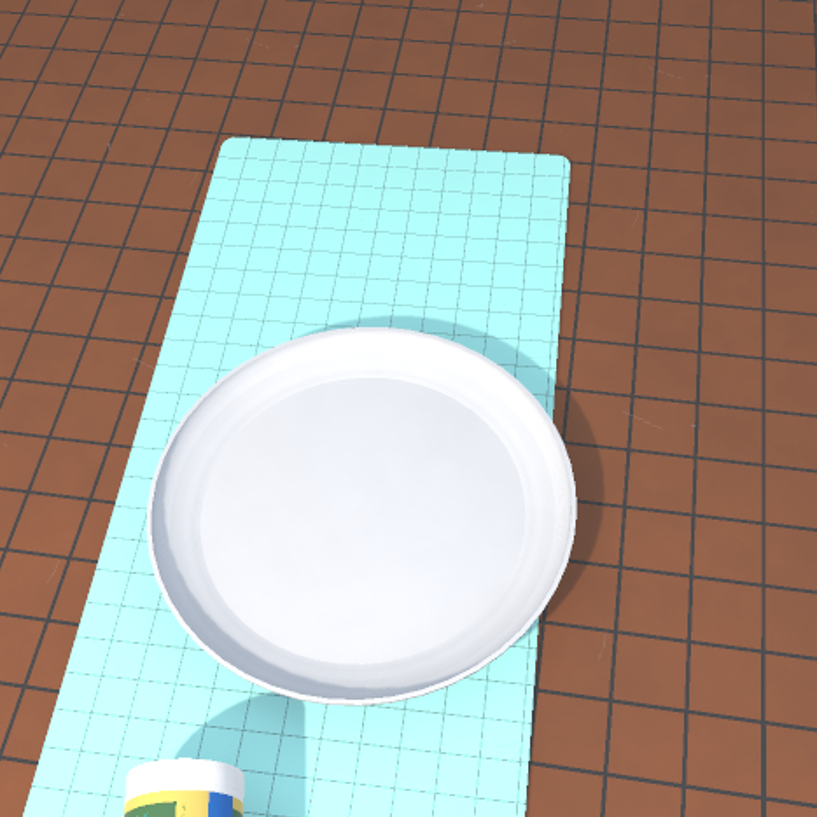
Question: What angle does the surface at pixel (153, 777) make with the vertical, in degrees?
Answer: 69 degrees.

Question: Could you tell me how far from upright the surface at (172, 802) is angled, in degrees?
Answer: 89 degrees.

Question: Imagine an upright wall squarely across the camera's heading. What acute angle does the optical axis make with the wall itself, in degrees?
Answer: 34 degrees.

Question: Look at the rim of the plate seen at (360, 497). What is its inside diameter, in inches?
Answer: 10 inches.

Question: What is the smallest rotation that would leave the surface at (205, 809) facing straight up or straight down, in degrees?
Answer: 33 degrees.

